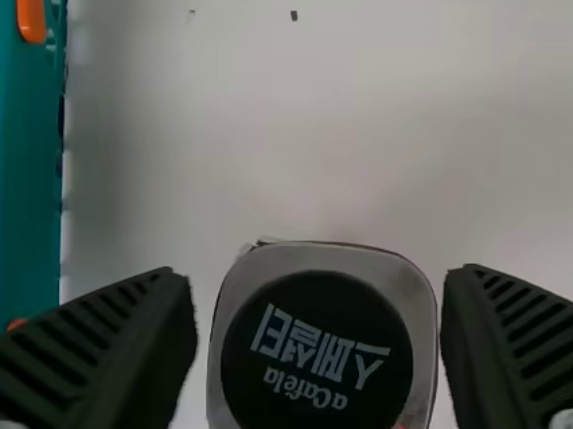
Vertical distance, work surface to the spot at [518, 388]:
7.6 inches
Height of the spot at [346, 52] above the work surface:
0.0 inches
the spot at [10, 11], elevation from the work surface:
2.6 inches
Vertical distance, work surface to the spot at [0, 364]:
7.4 inches
